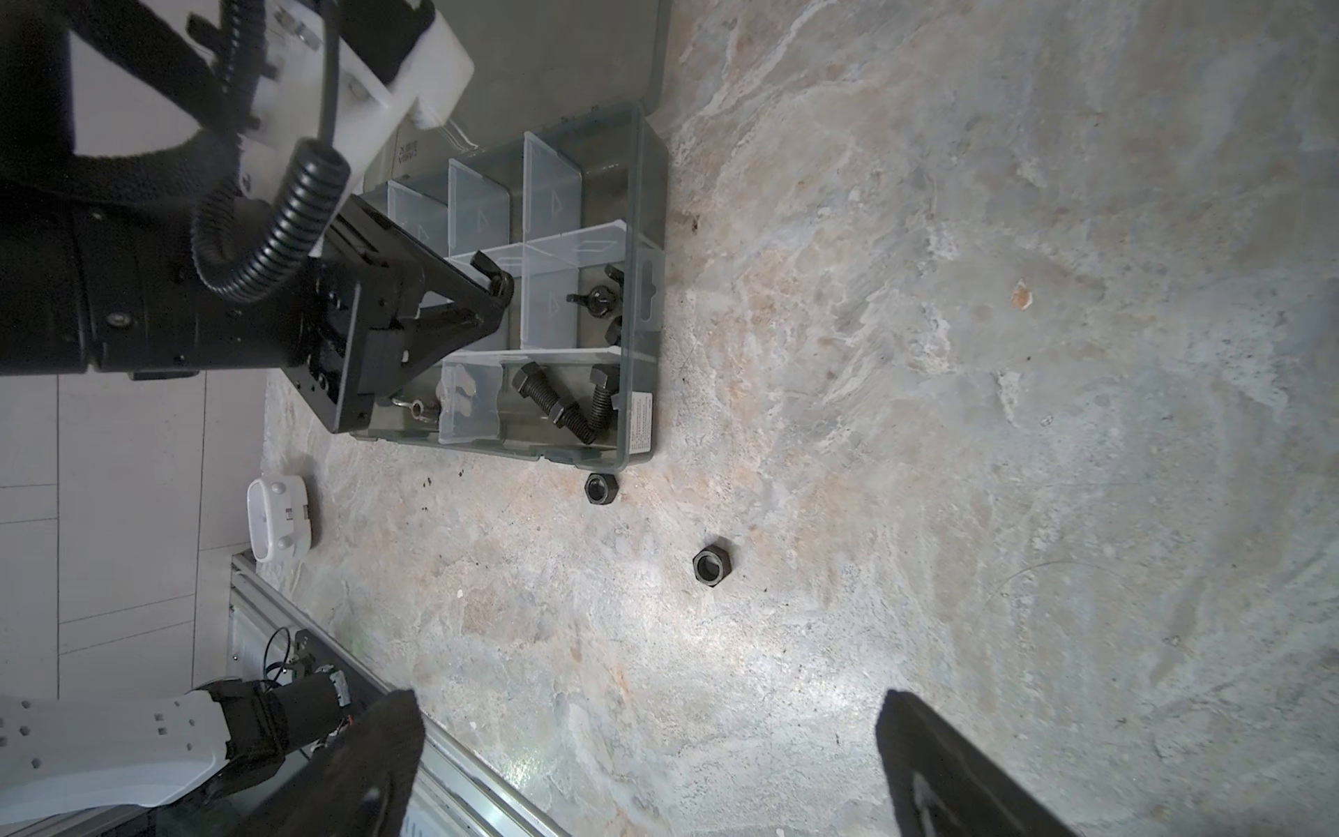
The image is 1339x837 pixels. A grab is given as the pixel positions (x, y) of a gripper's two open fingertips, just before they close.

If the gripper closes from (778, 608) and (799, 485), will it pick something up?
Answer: No

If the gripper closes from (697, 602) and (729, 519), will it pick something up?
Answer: Yes

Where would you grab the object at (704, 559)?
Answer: [[697, 531], [732, 595]]

